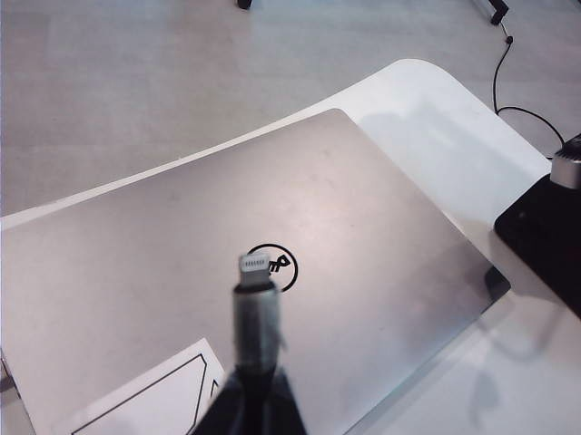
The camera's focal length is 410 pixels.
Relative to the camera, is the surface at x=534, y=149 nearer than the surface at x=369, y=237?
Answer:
no
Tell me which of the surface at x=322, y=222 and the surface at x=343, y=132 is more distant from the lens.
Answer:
the surface at x=343, y=132
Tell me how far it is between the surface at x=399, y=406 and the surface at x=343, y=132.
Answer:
0.24 m
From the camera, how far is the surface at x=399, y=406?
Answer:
0.28 m
